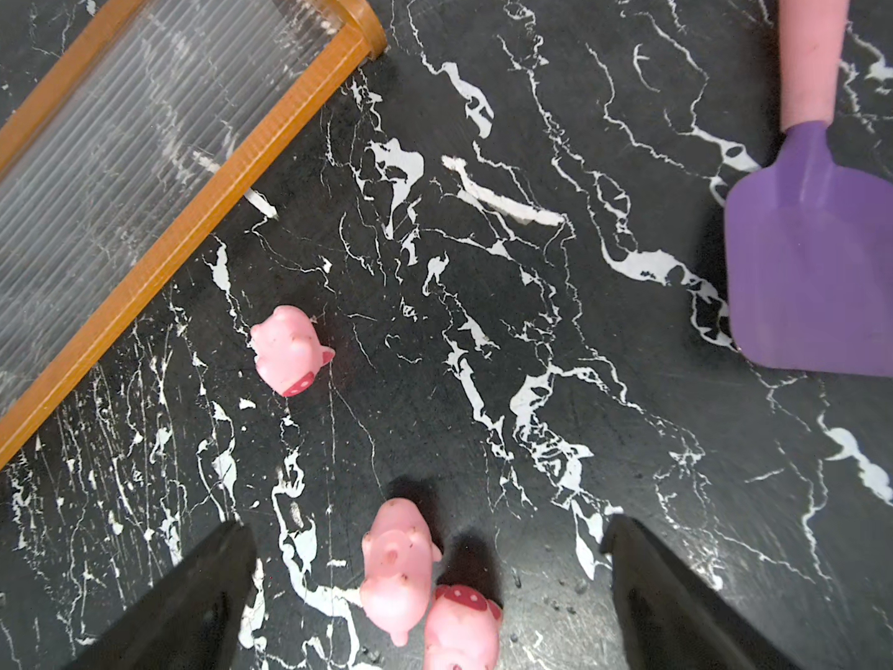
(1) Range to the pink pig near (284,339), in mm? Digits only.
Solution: 210
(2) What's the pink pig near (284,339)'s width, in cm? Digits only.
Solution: 3
